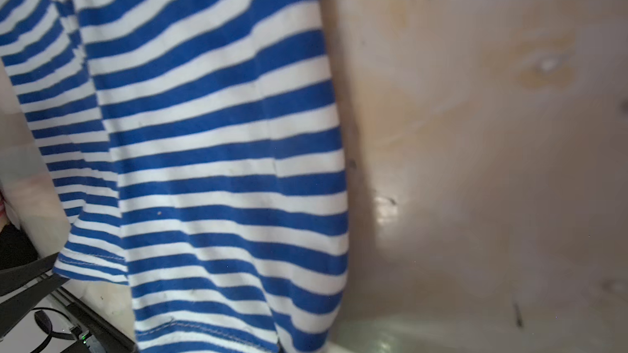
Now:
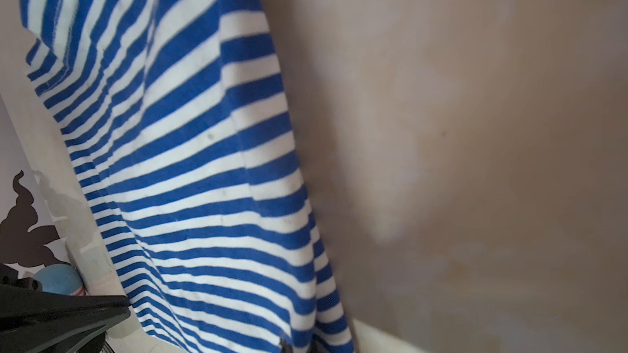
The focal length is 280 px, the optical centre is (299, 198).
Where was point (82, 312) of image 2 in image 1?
moved
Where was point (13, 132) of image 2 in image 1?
out of view
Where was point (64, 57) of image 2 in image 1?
out of view
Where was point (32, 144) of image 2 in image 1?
out of view
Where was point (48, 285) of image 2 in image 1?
out of view
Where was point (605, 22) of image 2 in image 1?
out of view
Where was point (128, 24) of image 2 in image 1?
out of view
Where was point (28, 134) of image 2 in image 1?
out of view
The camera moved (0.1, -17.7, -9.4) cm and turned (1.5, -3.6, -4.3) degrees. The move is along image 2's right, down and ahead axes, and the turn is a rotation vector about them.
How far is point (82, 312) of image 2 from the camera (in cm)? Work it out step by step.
Match in image 1: it moved, so can't triangulate
Estimated depth ≈ 20.2 cm
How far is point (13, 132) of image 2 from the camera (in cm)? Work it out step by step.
Match in image 1: out of view, so can't triangulate
Estimated depth ≈ 50.6 cm
